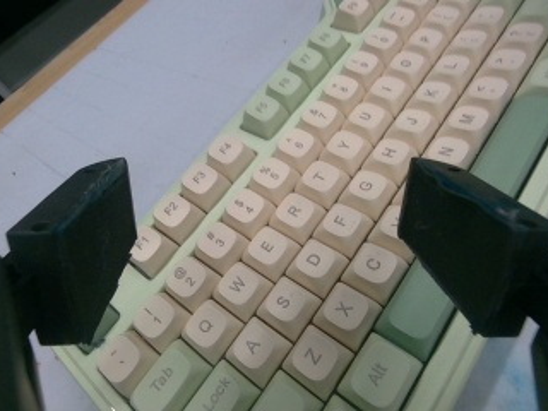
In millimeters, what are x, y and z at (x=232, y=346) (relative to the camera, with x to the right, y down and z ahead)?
(-15, 50, 130)

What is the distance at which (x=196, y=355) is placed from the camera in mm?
133

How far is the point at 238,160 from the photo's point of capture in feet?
0.563

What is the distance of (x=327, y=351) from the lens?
0.121m

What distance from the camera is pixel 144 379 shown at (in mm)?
128

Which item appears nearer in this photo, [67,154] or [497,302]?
[497,302]

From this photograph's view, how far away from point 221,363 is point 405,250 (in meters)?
0.076

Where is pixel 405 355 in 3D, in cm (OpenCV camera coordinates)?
(4.0, 4.6, 11.6)

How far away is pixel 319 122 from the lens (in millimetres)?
172

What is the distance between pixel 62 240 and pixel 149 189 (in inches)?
6.48

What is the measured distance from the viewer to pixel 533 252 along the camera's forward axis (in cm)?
7.1

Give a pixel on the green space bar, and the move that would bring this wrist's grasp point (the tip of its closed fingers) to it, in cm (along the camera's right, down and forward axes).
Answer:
[511,141], offset (9.4, -2.0, 4.1)

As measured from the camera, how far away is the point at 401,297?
0.416 feet

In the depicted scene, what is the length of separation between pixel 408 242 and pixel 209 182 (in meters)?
0.092

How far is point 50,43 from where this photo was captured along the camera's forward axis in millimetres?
1408

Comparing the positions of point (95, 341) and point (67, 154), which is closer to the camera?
point (95, 341)

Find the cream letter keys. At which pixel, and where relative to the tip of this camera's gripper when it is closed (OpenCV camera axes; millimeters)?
(314, 232), offset (18, 15, 40)

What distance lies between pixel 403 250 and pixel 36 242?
114mm

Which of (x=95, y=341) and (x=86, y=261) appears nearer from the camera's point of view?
(x=86, y=261)
